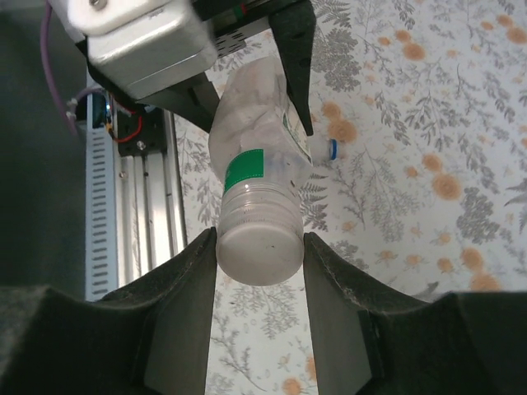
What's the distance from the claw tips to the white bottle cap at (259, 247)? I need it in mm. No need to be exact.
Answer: ~9 mm
